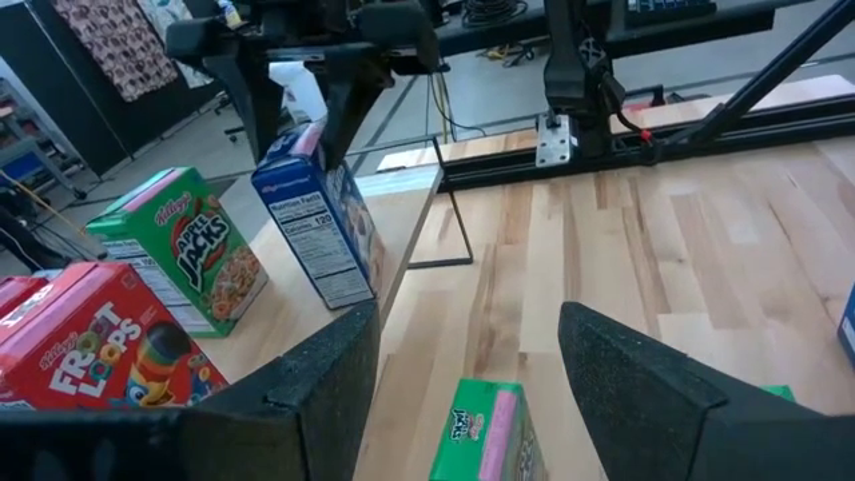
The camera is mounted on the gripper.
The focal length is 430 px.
the blue cereal box at (x=313, y=201) approach depth from the fingertips = 17.3 centimetres
the red box at (x=99, y=352) approach depth from the fingertips = 8.1 centimetres
the blue cereal box at (x=313, y=201) side relative to gripper (left/right) = Left
the red box at (x=99, y=352) offset above or below gripper aim (wrist camera) = Down by 6.5 centimetres
